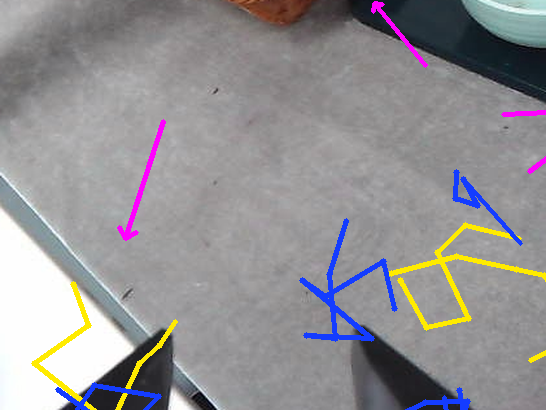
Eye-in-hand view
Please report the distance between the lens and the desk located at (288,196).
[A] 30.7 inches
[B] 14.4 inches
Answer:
[B] 14.4 inches
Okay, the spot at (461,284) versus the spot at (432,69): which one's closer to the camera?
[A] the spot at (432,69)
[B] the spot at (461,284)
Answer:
[B] the spot at (461,284)
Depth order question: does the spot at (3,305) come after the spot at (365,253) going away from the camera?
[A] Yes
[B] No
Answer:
[A] Yes
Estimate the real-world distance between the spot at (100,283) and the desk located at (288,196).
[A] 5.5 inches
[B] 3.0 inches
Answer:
[A] 5.5 inches
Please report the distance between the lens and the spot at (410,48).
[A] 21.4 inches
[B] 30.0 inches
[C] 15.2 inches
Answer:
[C] 15.2 inches
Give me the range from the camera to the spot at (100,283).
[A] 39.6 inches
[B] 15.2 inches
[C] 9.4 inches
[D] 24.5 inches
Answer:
[B] 15.2 inches
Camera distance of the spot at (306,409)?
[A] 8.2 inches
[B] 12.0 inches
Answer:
[B] 12.0 inches
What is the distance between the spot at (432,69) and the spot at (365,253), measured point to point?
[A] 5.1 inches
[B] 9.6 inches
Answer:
[A] 5.1 inches
